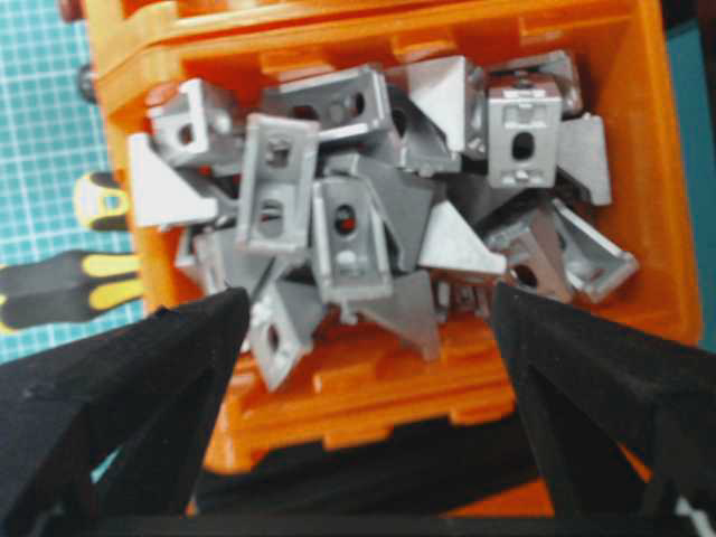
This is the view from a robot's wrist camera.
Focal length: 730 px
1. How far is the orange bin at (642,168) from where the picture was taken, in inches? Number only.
8.5
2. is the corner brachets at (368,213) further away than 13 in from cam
nope
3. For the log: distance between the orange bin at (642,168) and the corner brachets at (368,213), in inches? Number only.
3.2
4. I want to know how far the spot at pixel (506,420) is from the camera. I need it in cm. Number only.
24.3
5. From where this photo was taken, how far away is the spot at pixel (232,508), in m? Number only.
0.218
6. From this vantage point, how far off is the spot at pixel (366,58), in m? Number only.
0.209
